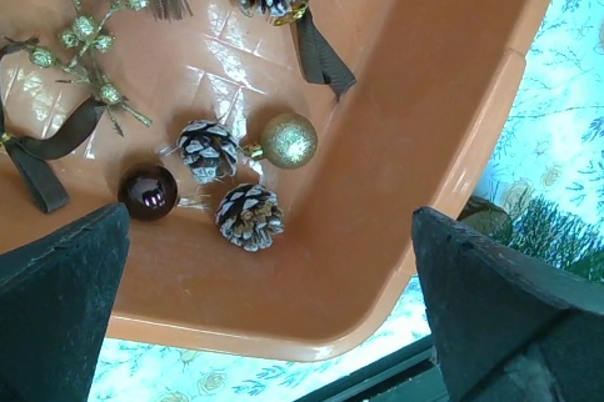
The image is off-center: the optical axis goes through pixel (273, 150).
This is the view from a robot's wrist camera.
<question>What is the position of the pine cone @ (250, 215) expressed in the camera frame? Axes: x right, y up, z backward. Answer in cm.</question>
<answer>(-1.5, -4.3, -32.4)</answer>
